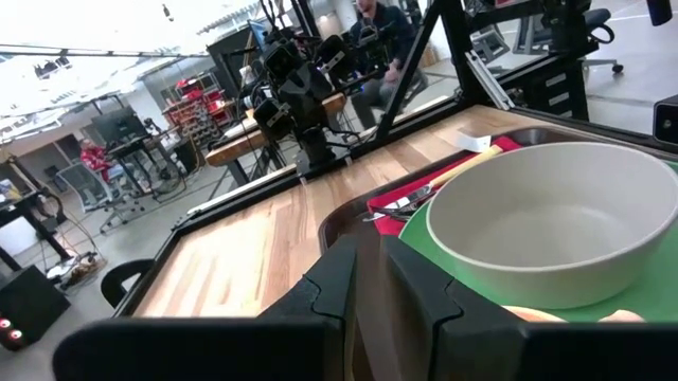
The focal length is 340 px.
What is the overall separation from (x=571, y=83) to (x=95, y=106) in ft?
18.349

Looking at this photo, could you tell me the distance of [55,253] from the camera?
4.115 metres

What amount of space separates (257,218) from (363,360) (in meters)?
0.460

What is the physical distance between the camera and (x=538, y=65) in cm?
73.3

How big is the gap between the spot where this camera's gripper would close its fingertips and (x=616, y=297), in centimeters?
22.4

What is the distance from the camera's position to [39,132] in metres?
4.534

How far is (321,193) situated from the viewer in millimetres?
671

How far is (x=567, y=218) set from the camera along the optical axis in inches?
11.73

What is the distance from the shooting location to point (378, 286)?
1.168 feet

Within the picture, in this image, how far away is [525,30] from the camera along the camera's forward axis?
2.707 metres

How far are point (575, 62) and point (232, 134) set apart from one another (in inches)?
62.93

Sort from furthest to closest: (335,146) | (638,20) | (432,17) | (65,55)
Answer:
(65,55)
(638,20)
(335,146)
(432,17)

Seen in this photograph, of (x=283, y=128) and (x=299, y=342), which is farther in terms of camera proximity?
(x=283, y=128)

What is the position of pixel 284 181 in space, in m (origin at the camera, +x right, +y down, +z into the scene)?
(-0.129, -0.027, 0.773)

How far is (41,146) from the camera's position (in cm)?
454.4

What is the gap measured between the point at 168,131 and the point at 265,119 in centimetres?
506.5

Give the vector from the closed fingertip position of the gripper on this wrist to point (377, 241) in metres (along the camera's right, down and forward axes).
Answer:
(0.035, 0.041, 0.319)

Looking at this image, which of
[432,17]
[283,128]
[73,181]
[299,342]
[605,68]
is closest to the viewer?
[299,342]

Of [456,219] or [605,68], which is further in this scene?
[605,68]

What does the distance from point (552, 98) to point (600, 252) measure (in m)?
0.595

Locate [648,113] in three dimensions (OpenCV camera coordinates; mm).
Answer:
(1617, -419, 1788)

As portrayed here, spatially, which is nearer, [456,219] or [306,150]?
[456,219]

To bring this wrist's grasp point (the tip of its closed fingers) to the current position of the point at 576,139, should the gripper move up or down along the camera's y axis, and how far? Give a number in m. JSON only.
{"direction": "up", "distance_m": 0.088}

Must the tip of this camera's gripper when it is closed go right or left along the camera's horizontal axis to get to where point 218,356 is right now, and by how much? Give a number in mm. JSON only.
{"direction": "left", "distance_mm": 23}

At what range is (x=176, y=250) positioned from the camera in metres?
0.726

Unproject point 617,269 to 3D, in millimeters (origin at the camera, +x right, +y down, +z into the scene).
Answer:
(161, 45, 198)

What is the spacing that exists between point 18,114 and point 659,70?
661.1 cm
